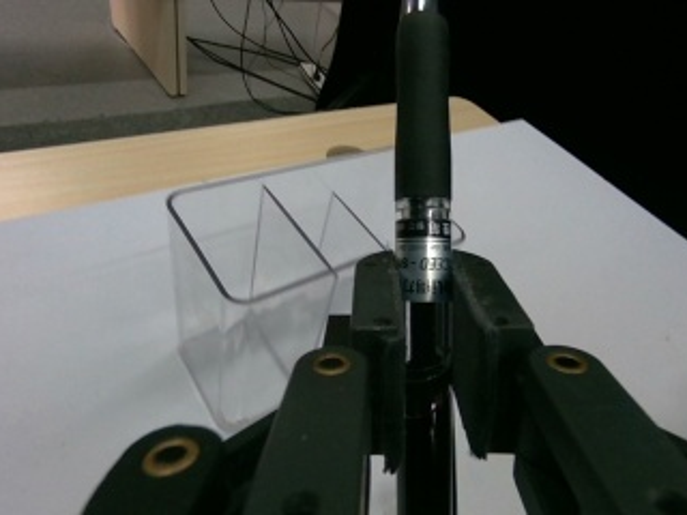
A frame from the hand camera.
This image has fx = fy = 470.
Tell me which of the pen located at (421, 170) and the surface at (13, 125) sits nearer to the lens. The pen located at (421, 170)
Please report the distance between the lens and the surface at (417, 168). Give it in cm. 10.6 centimetres
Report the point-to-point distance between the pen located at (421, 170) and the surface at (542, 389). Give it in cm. 5.9 centimetres
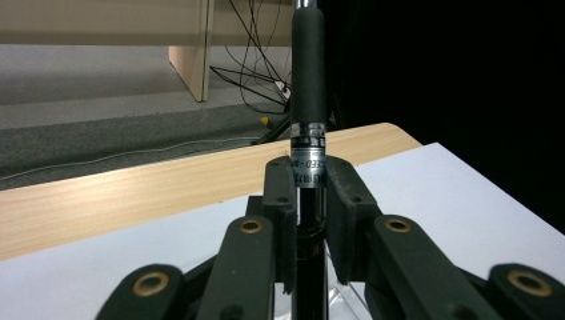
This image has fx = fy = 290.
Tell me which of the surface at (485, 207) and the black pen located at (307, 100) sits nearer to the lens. The black pen located at (307, 100)
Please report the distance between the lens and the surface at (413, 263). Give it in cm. 5.7 centimetres
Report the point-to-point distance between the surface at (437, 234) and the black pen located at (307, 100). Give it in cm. 30.4 centimetres
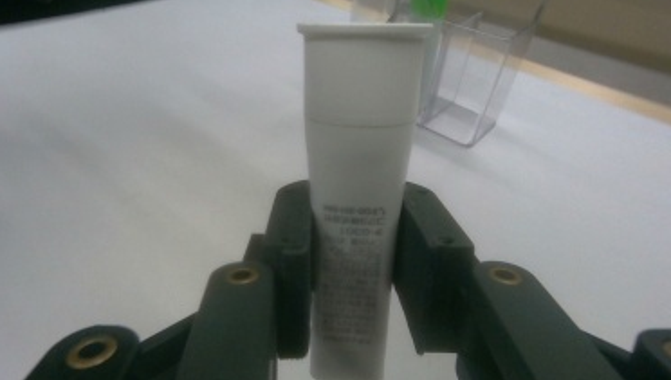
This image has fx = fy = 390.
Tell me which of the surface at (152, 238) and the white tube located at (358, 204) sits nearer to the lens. The white tube located at (358, 204)
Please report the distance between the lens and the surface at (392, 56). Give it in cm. 6.9 centimetres
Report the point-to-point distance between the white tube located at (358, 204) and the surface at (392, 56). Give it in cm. 2.9 centimetres
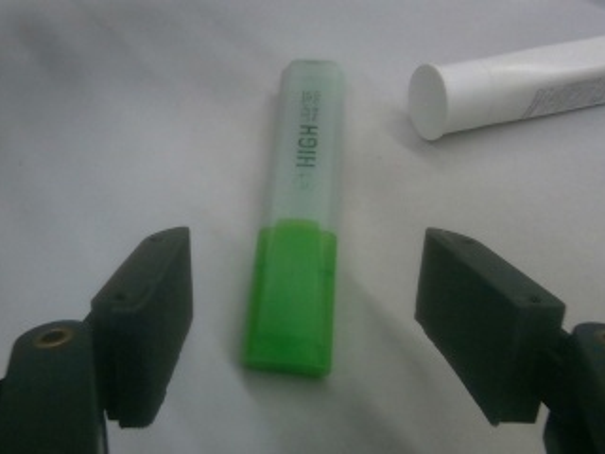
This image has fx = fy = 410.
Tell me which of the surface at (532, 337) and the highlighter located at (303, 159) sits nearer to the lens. The surface at (532, 337)
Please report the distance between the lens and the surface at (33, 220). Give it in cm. 13.7 centimetres
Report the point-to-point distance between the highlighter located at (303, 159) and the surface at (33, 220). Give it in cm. 9.7 centimetres
